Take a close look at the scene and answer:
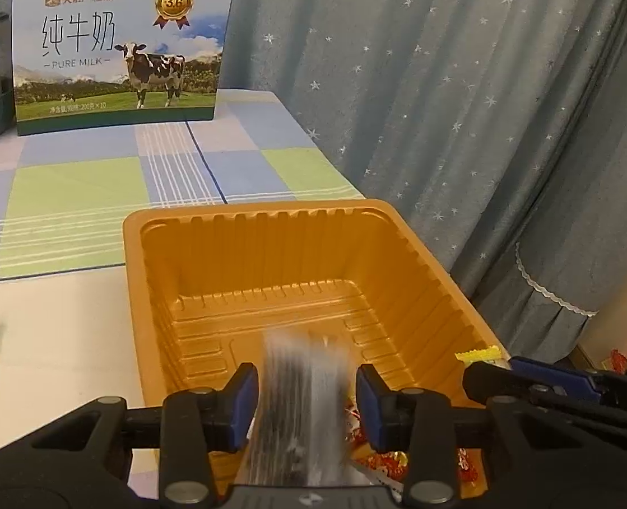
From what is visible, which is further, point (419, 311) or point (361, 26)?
point (361, 26)

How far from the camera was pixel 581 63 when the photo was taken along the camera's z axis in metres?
0.94

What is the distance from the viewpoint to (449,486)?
60 mm

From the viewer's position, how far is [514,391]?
15.5 cm

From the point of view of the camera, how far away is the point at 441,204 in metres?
1.16

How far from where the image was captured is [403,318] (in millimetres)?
317

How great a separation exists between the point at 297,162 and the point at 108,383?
351 mm

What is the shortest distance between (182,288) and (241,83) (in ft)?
1.79

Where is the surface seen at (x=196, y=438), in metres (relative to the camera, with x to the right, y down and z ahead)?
(-0.024, 0.037, 0.076)

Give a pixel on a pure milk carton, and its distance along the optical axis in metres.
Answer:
(119,51), 0.431 metres

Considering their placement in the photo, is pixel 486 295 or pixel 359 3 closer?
pixel 359 3

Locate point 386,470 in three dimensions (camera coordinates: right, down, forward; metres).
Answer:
(0.042, 0.122, 0.212)

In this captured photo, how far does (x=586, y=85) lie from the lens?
100.1cm

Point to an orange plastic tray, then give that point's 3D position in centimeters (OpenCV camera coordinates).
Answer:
(265, 247), at (-3.7, -0.5, 31.8)

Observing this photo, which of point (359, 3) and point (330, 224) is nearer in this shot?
point (330, 224)

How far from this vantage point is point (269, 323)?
31.0 cm

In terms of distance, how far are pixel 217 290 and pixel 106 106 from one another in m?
0.33

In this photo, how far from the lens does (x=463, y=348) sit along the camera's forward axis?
0.27 meters

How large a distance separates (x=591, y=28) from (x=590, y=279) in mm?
750
